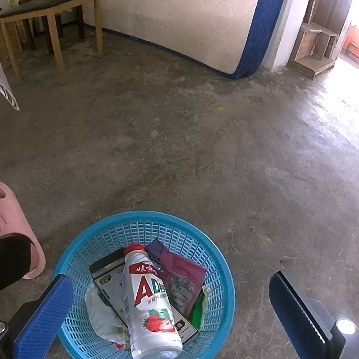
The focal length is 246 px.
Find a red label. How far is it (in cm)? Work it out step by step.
Location: (142, 269)
Opposite edges: (129, 267), (155, 268)
Size in the image = √((155 − 129)² + (268 − 267)²) = 26 px
True size ≈ 4.0 cm
Distance = focal length × true size ÷ size in the image = 246 × 4.0 ÷ 26 = 37.8 cm
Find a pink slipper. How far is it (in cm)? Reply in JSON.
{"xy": [1, 220], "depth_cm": 43.1}
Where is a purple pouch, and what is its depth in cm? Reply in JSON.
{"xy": [184, 276], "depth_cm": 39.2}
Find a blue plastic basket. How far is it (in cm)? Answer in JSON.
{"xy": [212, 249], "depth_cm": 34.8}
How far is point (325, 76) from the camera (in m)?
1.258
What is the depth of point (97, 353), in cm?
30.2
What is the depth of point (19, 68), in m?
1.098
